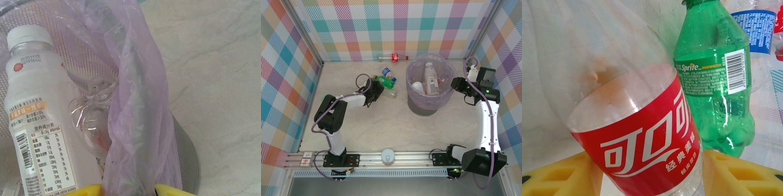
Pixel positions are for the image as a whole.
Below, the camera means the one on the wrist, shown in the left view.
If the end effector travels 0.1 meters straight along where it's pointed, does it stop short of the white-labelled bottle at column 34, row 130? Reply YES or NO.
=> NO
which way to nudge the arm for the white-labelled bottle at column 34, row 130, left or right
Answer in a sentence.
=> To grasp the white-labelled bottle at column 34, row 130, the jaws have to slide left.
